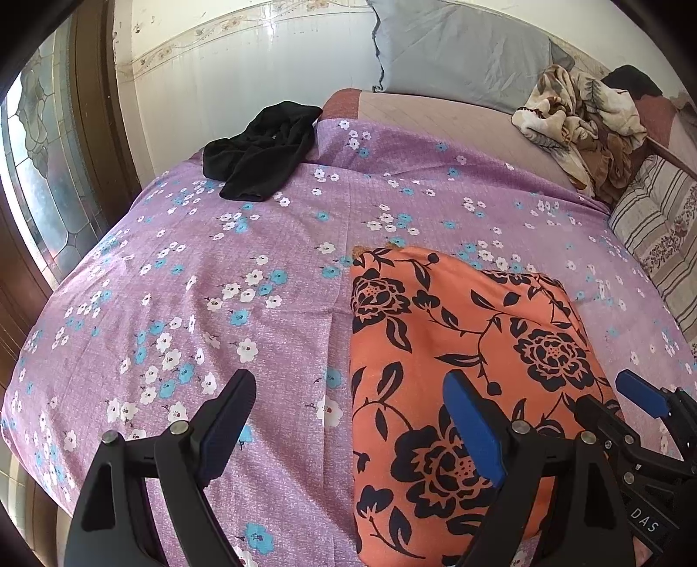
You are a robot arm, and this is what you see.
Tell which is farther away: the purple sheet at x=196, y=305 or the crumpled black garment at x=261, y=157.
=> the crumpled black garment
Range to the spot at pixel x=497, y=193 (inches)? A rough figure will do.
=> 19in
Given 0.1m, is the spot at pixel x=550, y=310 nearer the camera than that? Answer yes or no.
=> no
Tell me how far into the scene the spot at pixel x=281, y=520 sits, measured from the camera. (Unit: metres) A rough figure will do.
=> 0.14m
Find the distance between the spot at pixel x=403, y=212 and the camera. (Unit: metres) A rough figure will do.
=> 0.43m
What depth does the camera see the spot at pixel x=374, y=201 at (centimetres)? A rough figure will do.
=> 46cm
